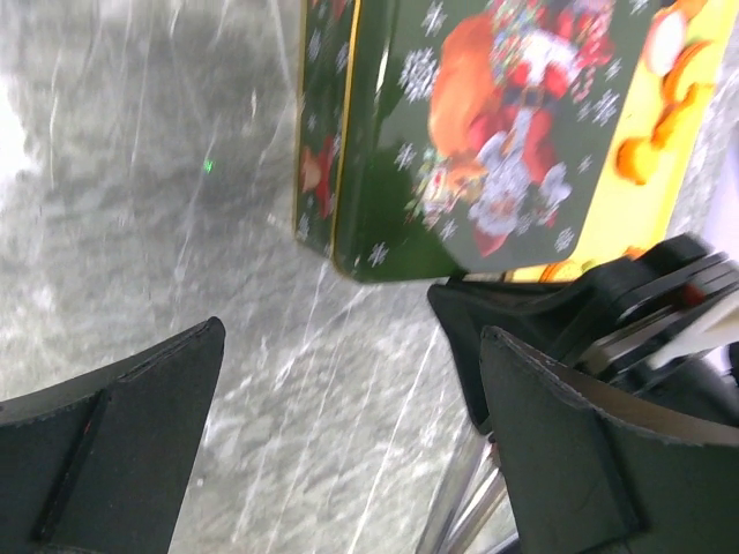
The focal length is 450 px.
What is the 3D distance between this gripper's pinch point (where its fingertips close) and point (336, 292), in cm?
11.8

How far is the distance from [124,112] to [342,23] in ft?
0.306

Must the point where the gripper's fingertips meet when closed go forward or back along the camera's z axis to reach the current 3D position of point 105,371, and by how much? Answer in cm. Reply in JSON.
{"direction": "back", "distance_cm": 5.0}

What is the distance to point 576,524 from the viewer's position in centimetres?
8.1

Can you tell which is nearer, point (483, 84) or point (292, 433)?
point (483, 84)

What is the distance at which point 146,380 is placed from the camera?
0.323 feet

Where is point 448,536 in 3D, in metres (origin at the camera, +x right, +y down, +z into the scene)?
(0.079, 0.249, 0.436)

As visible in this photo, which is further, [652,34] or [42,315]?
[652,34]

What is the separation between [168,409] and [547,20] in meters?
0.212

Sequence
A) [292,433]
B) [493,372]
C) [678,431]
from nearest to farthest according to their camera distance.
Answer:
1. [678,431]
2. [493,372]
3. [292,433]

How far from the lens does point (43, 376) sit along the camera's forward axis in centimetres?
19.5

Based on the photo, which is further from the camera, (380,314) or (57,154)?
(380,314)

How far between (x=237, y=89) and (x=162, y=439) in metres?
0.154

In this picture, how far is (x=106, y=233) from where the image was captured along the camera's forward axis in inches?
7.48

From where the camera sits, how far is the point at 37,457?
2.62 inches

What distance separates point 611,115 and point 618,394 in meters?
0.209

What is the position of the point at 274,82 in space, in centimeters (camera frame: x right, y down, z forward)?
(-4.3, -9.1, 20.7)

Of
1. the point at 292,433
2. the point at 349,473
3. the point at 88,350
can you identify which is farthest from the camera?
the point at 349,473

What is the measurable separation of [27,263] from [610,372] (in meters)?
0.212

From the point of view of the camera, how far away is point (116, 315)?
20.3cm

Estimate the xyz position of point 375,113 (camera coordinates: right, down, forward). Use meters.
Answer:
(0.003, -0.062, 0.170)

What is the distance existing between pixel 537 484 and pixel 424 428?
269mm

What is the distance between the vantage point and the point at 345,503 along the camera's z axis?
13.21 inches

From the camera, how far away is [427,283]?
304mm

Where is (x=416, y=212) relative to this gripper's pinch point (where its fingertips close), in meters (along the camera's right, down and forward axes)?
(0.027, -0.047, 0.048)

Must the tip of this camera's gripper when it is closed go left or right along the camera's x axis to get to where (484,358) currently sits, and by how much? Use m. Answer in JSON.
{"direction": "right", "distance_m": 0.043}

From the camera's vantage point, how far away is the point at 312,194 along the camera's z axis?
0.692ft
